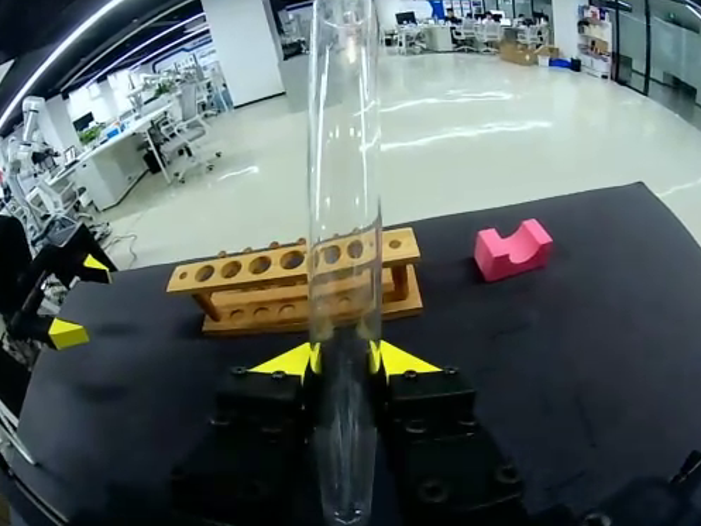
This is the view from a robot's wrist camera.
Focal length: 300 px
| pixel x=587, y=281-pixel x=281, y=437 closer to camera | Pixel x=281, y=437 |
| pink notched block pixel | x=514, y=251 |
